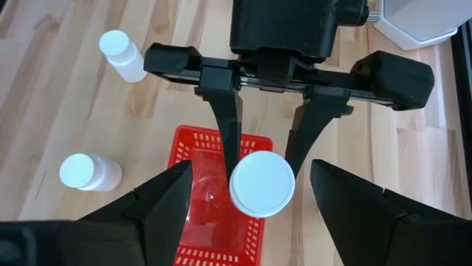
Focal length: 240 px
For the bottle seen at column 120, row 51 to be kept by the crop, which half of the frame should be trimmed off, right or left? right
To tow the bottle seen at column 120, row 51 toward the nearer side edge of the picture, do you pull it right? no
